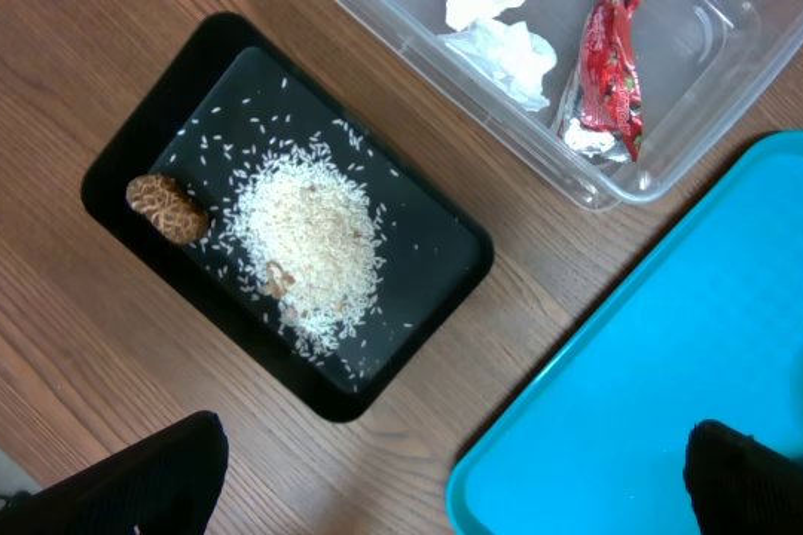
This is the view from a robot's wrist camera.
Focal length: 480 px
Determine whether the teal tray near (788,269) is within 9 inches of the end-effector fingertips. True or false?

False.

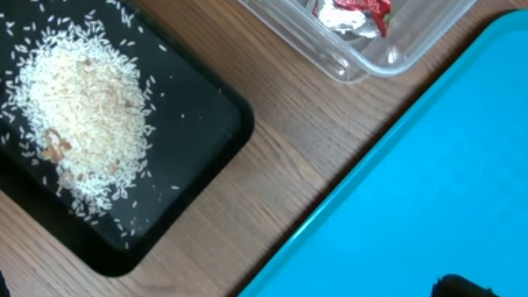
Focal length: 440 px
Determine whether the teal tray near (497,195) is within 7 inches of the end-effector fingertips. True or false?

False.

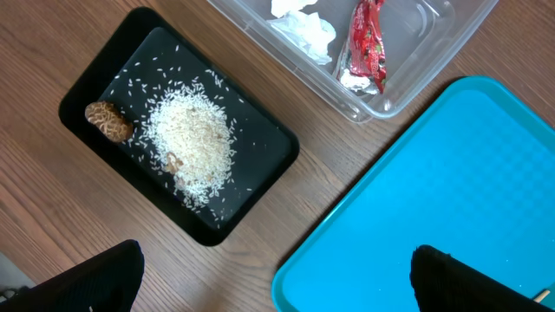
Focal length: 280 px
Determine whether the teal tray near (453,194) is within 8 inches of the end-effector fingertips. True or false?

False.

